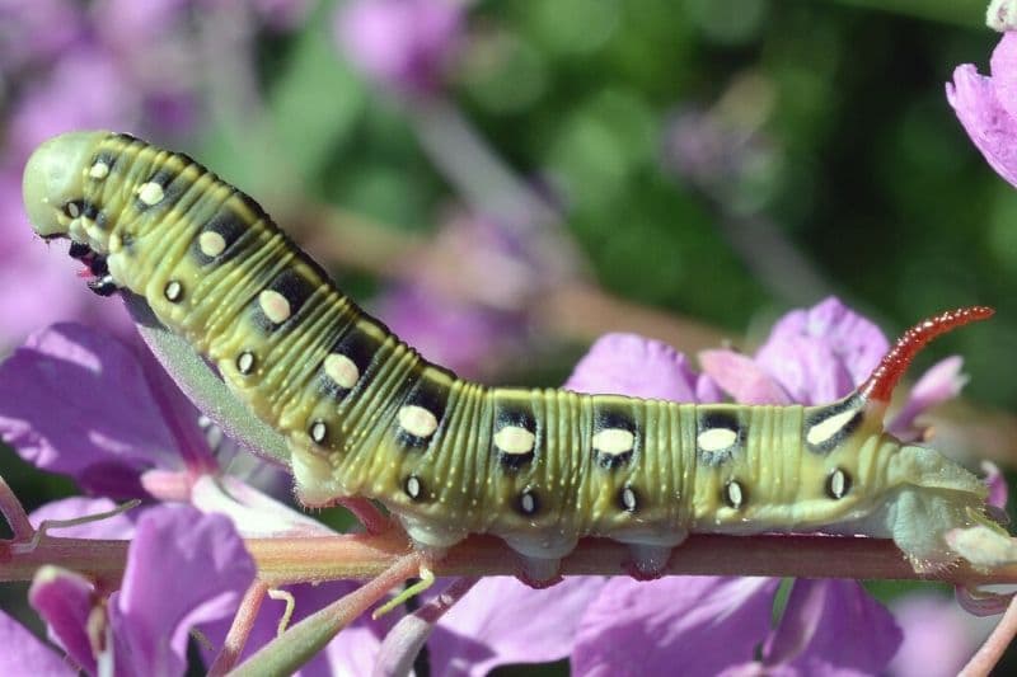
The purple petal seen at x=176, y=587 is how far from the camera in centimeters? Round it. Format: JSON
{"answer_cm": 12}
Less than 7 centimeters between the lens and the spot at pixel x=721, y=494? Format: JSON
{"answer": false}
Please verify whether the lens is less than 7 centimeters from the spot at pixel x=694, y=526. Format: JSON
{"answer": false}
How far does the camera sit from the spot at pixel x=418, y=457 in centimeters? Round it. Format: JSON
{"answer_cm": 14}
How far would I have to move to get from the spot at pixel x=694, y=526 to the purple petal seen at x=176, y=587 in a straight line in centimeters? Round it. Format: JSON
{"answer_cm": 4}
Depth reading at the spot at pixel x=445, y=427 in centimeters? Round it. Format: JSON
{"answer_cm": 14}
dist the spot at pixel x=721, y=494 to the spot at pixel x=445, y=427 in centimeters? Round it. Format: JSON
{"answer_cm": 2}
